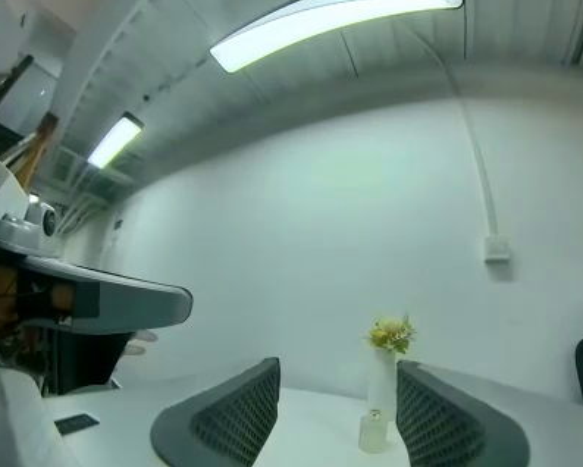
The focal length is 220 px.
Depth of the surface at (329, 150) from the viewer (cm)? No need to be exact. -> 121 cm
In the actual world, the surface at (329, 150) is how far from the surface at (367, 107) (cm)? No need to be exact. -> 38 cm
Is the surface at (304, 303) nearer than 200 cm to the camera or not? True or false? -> true
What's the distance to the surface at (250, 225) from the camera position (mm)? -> 1303 mm
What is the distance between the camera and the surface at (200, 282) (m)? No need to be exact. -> 1.36 m
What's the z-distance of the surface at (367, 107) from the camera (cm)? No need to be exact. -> 120 cm
